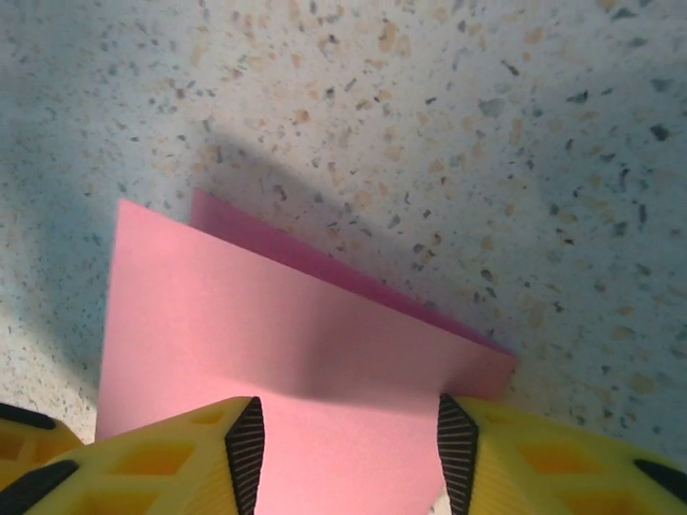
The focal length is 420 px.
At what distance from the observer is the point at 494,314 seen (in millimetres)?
88

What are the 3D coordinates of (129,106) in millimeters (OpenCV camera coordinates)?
(-65, -47, 126)

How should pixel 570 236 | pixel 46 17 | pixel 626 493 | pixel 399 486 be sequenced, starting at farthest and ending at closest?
pixel 46 17 > pixel 399 486 > pixel 570 236 > pixel 626 493

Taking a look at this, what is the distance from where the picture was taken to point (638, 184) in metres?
0.071

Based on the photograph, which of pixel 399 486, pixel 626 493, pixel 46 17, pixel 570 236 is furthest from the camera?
pixel 46 17

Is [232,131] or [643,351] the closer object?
[643,351]

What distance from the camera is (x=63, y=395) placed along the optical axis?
190 millimetres

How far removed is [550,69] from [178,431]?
0.300 feet

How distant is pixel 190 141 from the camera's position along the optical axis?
0.384 feet

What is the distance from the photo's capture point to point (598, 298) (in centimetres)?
7.8

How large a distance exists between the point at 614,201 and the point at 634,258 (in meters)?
0.011

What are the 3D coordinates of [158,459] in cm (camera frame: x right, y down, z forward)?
(-3.2, 3.4, 7.2)

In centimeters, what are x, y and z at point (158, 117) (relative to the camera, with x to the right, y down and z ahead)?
(-5.4, -4.2, 12.1)

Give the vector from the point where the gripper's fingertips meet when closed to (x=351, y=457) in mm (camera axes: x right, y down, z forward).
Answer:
(0, 18, 19)

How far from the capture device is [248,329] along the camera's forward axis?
114 millimetres

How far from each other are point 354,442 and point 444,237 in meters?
0.060

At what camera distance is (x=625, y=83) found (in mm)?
69

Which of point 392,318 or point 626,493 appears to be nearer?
point 626,493

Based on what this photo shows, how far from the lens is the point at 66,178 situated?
0.150m

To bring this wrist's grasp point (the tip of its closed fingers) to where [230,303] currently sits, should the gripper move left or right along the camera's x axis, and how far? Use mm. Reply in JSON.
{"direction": "left", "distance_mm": 32}

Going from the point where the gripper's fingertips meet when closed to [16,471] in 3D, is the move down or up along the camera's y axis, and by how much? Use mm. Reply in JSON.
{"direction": "down", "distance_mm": 29}

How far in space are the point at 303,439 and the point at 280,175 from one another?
0.073m

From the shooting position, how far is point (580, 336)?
0.266 ft

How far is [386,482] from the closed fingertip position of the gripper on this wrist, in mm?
30

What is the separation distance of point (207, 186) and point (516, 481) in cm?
10.1

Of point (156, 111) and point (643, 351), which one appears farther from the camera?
point (156, 111)

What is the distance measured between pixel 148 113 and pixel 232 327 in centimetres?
6.8
